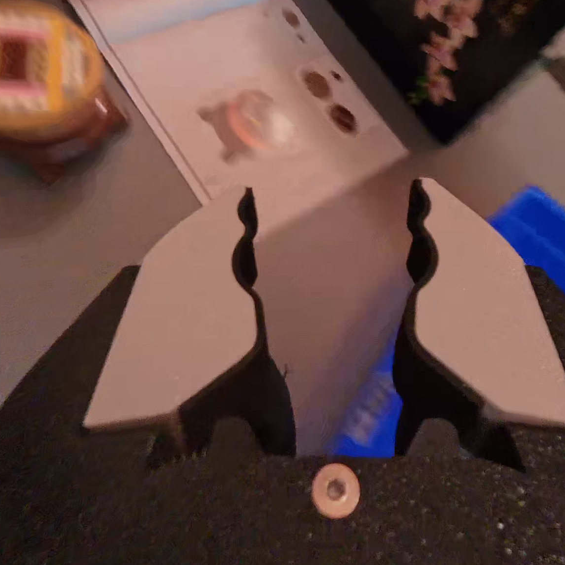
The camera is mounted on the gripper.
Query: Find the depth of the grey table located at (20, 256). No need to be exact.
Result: ~10in.
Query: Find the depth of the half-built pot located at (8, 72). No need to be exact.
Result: ~9in.
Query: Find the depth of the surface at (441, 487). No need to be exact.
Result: ~2in.
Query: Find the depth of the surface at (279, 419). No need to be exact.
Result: ~11in.
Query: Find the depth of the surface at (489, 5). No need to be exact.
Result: ~9in.
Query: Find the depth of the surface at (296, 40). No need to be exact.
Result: ~13in.
